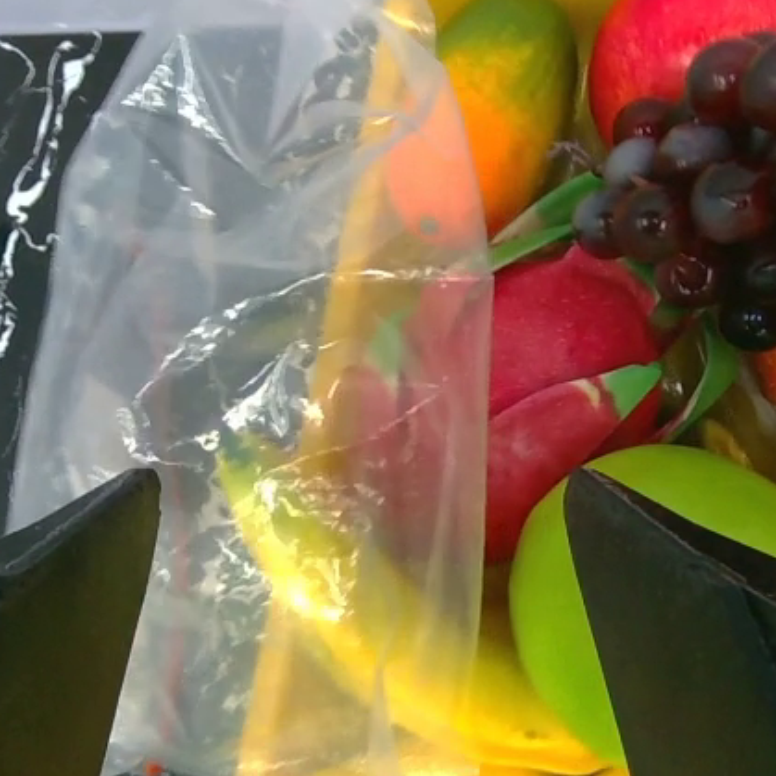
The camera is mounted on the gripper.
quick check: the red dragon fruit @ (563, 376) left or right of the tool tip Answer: right
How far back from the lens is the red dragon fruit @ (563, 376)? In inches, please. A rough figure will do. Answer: 8
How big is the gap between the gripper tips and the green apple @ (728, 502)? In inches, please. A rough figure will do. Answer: 3
